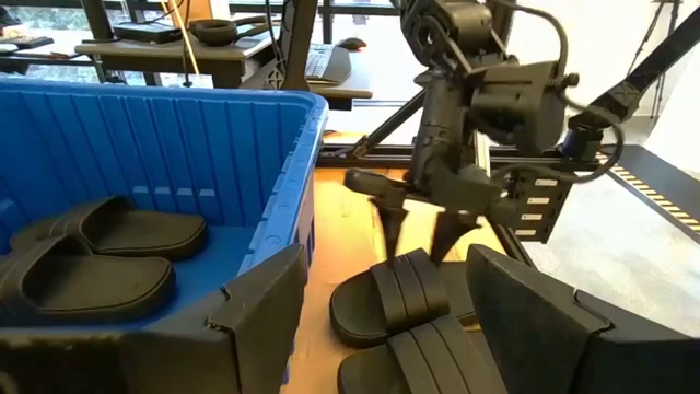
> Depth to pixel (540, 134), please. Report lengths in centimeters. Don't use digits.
thirty-one centimetres
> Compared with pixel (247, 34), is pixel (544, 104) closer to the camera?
yes
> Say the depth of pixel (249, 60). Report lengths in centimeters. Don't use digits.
ninety-six centimetres
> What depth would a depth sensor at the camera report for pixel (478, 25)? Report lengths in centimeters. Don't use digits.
thirty-four centimetres
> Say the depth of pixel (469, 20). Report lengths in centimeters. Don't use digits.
thirty-four centimetres
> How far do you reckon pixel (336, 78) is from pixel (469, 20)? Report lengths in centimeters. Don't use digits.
sixty-eight centimetres
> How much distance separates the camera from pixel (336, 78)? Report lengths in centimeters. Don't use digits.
ninety-eight centimetres
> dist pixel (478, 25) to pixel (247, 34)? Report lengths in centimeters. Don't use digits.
eighty-seven centimetres
